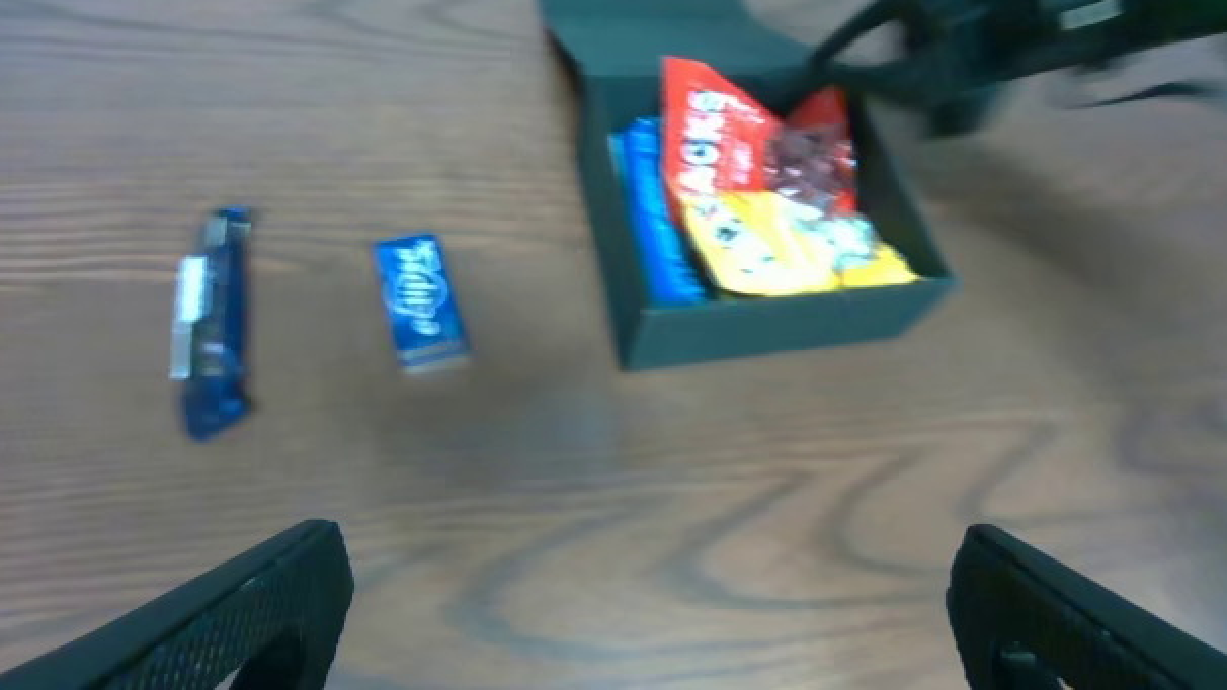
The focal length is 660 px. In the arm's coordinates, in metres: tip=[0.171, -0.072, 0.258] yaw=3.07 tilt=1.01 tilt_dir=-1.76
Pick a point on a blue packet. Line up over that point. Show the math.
Blue packet: at (677, 288)
Where the gripper would land: (533, 668)
Gap right in the image ≈ 0.062 m
Gap up in the image ≈ 0.200 m
Image right, in the arm's axes = (cos(yaw), sin(yaw)) = (cos(3.07), sin(3.07)) = (-0.997, 0.072)
Image up, in the arm's axes = (-sin(yaw), cos(yaw)) = (-0.072, -0.997)
Move = gap right · image right + gap up · image up = 0.062 · (-0.997, 0.072) + 0.200 · (-0.072, -0.997) = (-0.076, -0.195) m
Target = tip + move = (0.171, -0.072) + (-0.076, -0.195) = (0.095, -0.267) m
Length of the move = √((-0.076)² + (-0.195)²) = 0.209 m
Lined up before moving (within 0.02 m)? 0.209 ≥ 0.02, so no
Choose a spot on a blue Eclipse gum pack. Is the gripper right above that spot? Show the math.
Blue Eclipse gum pack: at (422, 308)
Where the gripper would land: (533, 668)
Gap right in the image ≈ -0.084 m
Gap up in the image ≈ 0.185 m
Image right, in the arm's axes = (cos(yaw), sin(yaw)) = (cos(3.07), sin(3.07)) = (-0.997, 0.072)
Image up, in the arm's axes = (-sin(yaw), cos(yaw)) = (-0.072, -0.997)
Move = gap right · image right + gap up · image up = -0.084 · (-0.997, 0.072) + 0.185 · (-0.072, -0.997) = (0.070, -0.190) m
Target = tip + move = (0.171, -0.072) + (0.070, -0.190) = (0.241, -0.262) m
Length of the move = √(0.070² + (-0.190)²) = 0.202 m
Lined up (within 0.02 m)? 0.202 ≥ 0.02, so no
